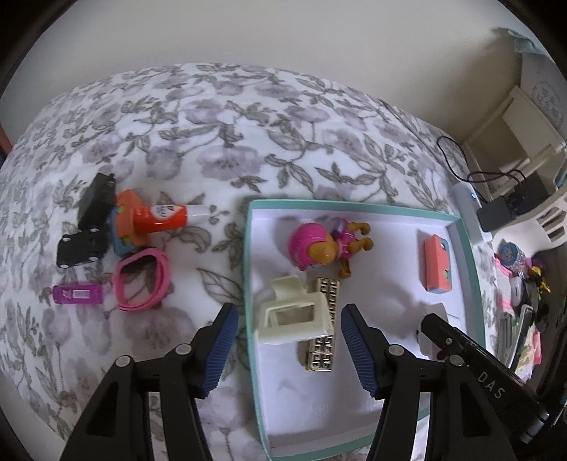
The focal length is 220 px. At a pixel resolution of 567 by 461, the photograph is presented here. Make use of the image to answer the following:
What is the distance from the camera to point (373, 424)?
156 mm

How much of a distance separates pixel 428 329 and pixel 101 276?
30.2 cm

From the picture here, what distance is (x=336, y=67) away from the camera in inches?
12.57

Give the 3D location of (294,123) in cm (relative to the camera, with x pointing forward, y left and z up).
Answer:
(26.6, -1.0, 17.3)

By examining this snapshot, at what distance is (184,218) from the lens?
0.175 metres

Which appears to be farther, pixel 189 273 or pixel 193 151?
pixel 193 151

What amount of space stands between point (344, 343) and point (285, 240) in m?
0.112

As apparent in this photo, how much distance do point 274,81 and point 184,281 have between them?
0.359 m

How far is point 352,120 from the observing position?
300 mm

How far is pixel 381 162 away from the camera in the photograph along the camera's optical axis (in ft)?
0.895

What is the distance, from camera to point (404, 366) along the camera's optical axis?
0.062 metres

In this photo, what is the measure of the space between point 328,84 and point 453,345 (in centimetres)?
45.7

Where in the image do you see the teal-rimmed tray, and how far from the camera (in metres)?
(248,284), 0.163 metres

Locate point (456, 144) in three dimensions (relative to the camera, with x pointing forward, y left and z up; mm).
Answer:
(386, -438, 271)

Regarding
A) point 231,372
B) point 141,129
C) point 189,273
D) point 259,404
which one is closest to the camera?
point 259,404

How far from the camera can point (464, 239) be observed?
0.769 feet

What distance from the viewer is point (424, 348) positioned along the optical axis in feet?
0.542

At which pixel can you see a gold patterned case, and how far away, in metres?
[320,354], 0.161 metres

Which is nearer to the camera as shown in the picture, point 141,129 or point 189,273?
point 189,273
